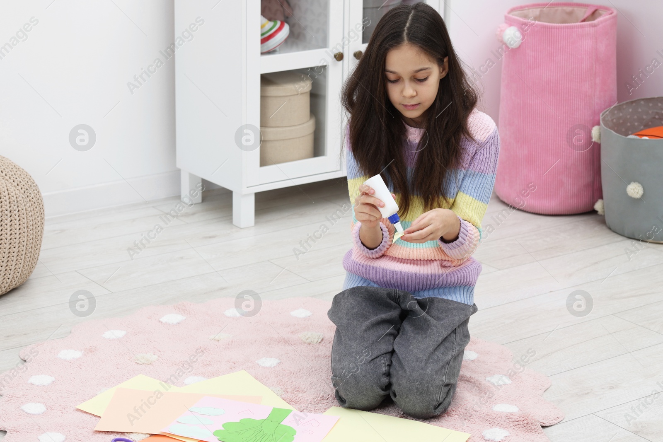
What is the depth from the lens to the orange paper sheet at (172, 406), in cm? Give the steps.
Opposite edges: (113, 394), (260, 402)
True span across the line of sight ~ 34.6 cm
Apparent span = sqrt((260 - 113)**2 + (402 - 394)**2) = 147 px
Focal length ~ 2240 px
Distance from the camera = focal length * true span / apparent span = 2240 * 34.6 / 147 = 527.2 cm
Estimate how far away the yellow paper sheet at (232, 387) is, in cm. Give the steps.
Opposite edges: (170, 389), (294, 409)
True span across the line of sight ~ 29.7 cm
Apparent span = sqrt((294 - 170)**2 + (409 - 389)**2) = 126 px
Distance from the camera = focal length * true span / apparent span = 2240 * 29.7 / 126 = 528.0 cm
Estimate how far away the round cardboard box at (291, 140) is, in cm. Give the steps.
Opposite edges: (261, 140), (313, 140)
True span across the line of sight ~ 14.9 cm
Apparent span = 313 - 261 = 52 px
Distance from the camera = focal length * true span / apparent span = 2240 * 14.9 / 52 = 641.8 cm
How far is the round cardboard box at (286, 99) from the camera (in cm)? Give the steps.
Opposite edges: (286, 71), (286, 126)
True span across the line of sight ~ 15.6 cm
Apparent span = 126 - 71 = 55 px
Distance from the camera = focal length * true span / apparent span = 2240 * 15.6 / 55 = 635.3 cm
